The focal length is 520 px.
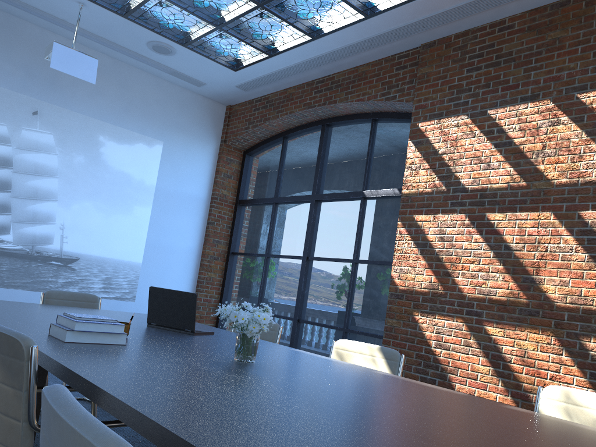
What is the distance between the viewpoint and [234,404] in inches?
63.4

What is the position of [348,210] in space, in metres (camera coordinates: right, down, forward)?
(0.64, -0.42, 6.52)

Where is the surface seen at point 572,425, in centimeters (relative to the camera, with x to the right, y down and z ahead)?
(113, 75, 213)

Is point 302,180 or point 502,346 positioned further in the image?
point 302,180

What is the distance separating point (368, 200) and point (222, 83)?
111 inches

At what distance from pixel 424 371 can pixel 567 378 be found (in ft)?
4.13

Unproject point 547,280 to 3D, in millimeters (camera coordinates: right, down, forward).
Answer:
(1981, 287, 4087)

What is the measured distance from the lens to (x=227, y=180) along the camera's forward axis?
26.8ft

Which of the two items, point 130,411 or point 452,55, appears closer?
point 130,411

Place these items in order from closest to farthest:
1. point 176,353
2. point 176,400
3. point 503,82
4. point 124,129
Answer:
point 176,400 → point 176,353 → point 503,82 → point 124,129

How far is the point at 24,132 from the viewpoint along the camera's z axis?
249 inches

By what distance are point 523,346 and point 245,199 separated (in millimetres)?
5115

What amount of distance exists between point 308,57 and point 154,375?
5.11 m

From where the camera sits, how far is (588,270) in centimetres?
388

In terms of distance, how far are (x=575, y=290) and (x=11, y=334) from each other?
3788 millimetres

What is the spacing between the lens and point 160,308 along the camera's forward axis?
356 cm

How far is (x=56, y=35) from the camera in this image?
21.5 feet

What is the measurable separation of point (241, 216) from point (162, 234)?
1319 millimetres

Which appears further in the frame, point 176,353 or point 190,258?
point 190,258

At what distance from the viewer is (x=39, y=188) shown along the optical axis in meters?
6.45

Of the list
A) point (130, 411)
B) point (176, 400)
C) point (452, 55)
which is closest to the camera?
point (130, 411)

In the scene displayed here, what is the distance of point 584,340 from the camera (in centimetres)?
382

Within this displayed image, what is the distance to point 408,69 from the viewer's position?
5.59 metres
